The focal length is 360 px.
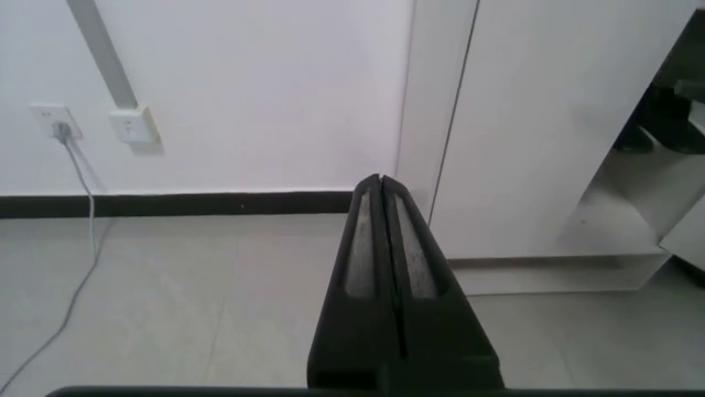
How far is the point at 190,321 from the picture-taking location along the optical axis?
781 mm

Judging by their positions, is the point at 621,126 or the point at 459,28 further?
the point at 621,126

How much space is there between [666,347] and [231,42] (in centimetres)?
113.3

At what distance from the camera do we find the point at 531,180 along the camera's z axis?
612 millimetres

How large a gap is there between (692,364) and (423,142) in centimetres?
76.5

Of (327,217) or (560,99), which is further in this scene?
(327,217)

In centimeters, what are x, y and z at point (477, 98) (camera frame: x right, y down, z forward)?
(17.9, -14.7, 50.0)

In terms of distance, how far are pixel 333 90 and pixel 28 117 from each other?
2.237 feet

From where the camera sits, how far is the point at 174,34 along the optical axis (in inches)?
27.76

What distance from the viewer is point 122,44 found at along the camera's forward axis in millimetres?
711

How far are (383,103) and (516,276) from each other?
1.693 ft

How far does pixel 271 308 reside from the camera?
2.657 feet

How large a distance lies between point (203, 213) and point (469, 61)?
2.588 ft

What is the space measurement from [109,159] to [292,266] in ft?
1.69

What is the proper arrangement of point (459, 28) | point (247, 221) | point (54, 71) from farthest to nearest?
point (247, 221) → point (54, 71) → point (459, 28)

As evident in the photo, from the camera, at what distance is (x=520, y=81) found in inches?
19.24

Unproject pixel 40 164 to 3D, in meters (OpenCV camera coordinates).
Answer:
(-0.753, -0.096, 0.869)

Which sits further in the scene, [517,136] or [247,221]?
[247,221]

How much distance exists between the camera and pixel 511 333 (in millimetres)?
792

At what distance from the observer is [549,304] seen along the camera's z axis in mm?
845

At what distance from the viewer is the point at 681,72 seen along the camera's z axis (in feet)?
2.35

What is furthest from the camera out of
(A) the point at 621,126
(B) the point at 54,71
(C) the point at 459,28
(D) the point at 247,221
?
(D) the point at 247,221

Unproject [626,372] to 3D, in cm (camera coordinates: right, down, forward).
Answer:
(57.6, 34.9, 73.6)
